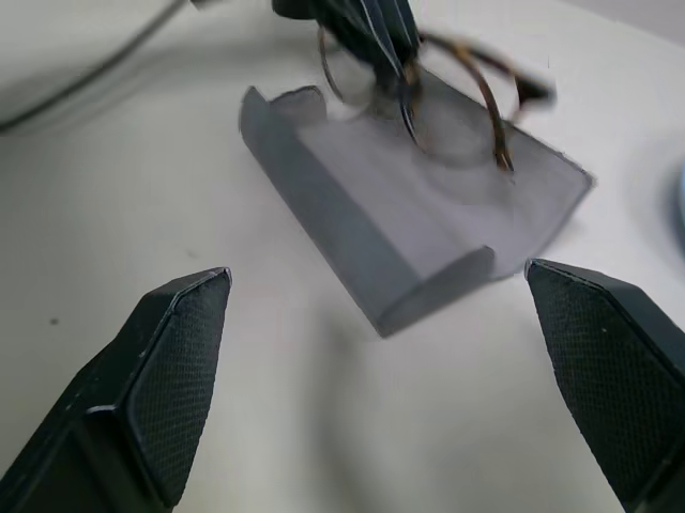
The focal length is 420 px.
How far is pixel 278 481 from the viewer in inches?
5.41

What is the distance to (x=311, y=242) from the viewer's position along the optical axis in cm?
21.4

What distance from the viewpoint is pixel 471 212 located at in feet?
0.716

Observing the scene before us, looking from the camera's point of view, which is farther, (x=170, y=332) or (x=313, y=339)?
(x=313, y=339)

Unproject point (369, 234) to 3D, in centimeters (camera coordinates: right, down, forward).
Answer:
(1.4, -0.9, 17.6)

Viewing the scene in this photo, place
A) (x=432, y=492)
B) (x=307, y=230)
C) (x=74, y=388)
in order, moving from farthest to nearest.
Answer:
1. (x=307, y=230)
2. (x=432, y=492)
3. (x=74, y=388)

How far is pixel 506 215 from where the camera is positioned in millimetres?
215

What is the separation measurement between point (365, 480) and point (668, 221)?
0.212 m

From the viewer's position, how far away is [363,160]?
24.3cm

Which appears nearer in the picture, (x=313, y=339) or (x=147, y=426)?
(x=147, y=426)

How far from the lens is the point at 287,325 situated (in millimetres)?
179

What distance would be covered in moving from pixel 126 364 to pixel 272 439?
0.324ft

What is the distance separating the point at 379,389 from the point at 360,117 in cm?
17.6

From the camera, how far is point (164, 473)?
64mm

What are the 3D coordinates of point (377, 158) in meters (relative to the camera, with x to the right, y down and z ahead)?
(0.023, -0.057, 0.244)

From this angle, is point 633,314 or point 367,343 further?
point 367,343

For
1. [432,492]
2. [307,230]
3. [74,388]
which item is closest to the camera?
[74,388]

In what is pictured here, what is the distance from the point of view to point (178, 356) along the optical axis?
2.78 inches

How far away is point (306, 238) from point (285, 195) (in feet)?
0.081

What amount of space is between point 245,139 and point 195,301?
0.565 feet

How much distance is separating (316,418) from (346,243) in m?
0.071

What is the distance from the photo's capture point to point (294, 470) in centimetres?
14.0

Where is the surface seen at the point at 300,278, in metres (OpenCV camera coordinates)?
(-0.017, 0.010, 0.198)
